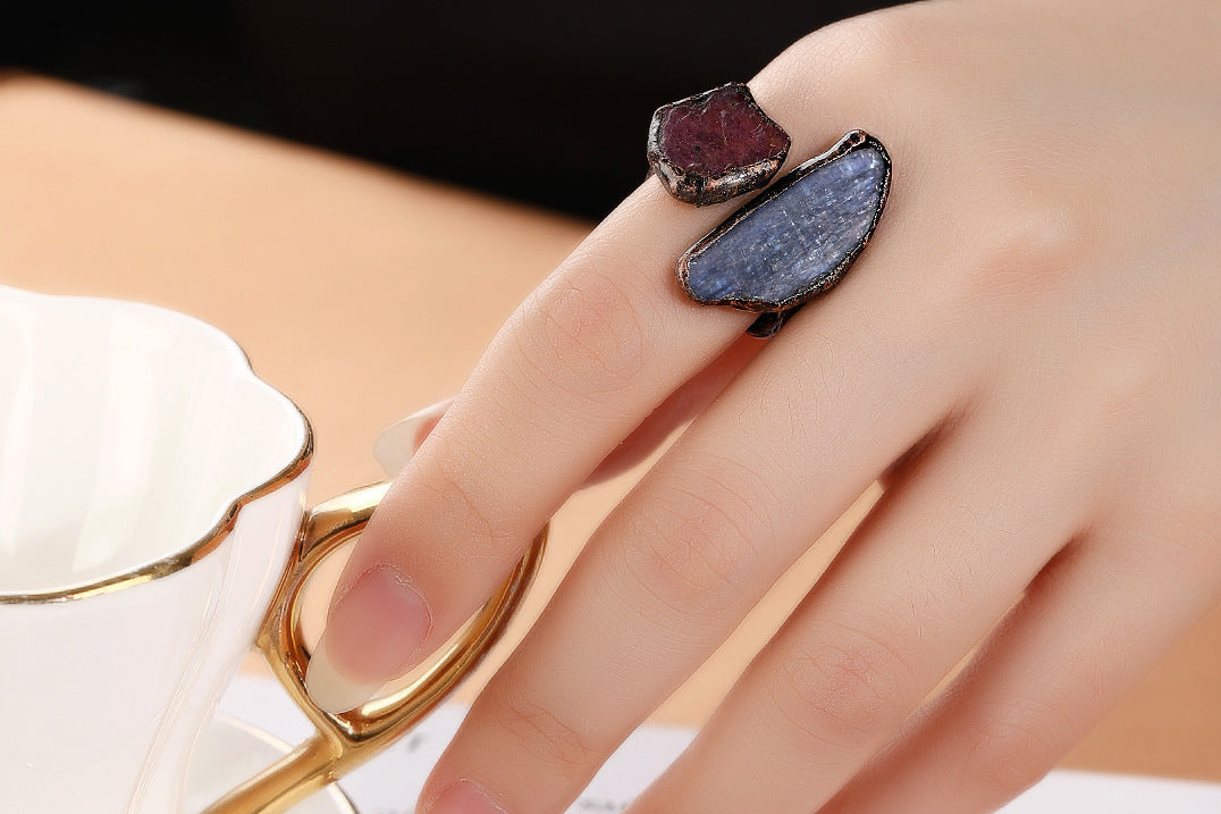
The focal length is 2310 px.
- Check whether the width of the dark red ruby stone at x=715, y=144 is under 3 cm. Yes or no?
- Yes
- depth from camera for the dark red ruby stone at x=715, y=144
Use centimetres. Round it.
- 24 cm or so.
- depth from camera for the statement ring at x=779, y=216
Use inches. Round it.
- 10 in, roughly.
